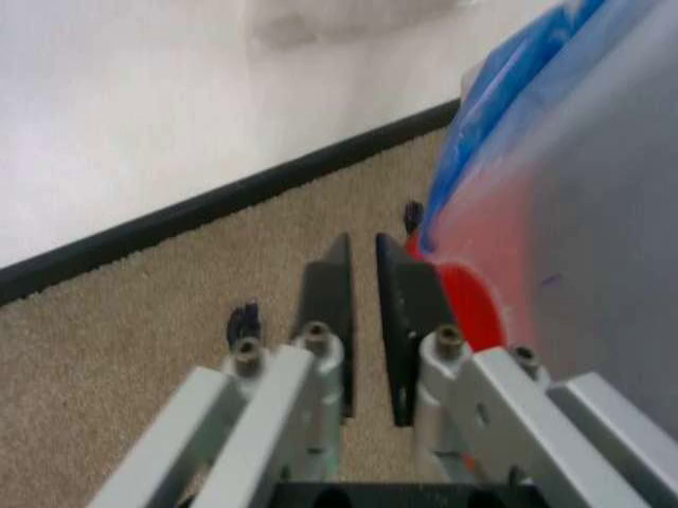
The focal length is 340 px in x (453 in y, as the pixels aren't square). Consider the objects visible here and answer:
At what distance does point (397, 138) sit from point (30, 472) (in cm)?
58.6

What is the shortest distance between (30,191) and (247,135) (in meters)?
0.213

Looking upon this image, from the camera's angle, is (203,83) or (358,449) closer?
(203,83)

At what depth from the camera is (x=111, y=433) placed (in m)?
0.392

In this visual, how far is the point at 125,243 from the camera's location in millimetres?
442

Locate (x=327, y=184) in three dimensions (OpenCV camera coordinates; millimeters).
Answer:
(-12, -85, 555)

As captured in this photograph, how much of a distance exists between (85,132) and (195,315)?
208 millimetres

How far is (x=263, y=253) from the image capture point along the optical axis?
500mm

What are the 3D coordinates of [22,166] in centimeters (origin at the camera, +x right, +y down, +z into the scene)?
(-27.6, -5.9, 30.2)

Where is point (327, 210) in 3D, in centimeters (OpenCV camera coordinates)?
(-1.2, -5.3, 54.3)

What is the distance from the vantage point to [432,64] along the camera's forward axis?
1.610 ft

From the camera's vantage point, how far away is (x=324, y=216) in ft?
1.768

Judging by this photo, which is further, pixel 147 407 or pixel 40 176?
pixel 147 407

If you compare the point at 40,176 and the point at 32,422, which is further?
the point at 32,422

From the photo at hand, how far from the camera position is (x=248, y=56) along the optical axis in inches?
13.05

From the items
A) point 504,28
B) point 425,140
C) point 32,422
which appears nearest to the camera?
point 32,422

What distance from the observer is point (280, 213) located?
52.3 cm

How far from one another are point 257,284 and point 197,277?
8.1 centimetres

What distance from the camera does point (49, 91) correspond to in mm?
268

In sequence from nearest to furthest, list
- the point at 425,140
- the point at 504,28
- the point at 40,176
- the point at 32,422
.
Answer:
1. the point at 40,176
2. the point at 32,422
3. the point at 504,28
4. the point at 425,140

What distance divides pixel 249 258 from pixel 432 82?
341 millimetres

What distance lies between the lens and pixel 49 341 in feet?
1.343

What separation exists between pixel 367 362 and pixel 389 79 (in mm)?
291
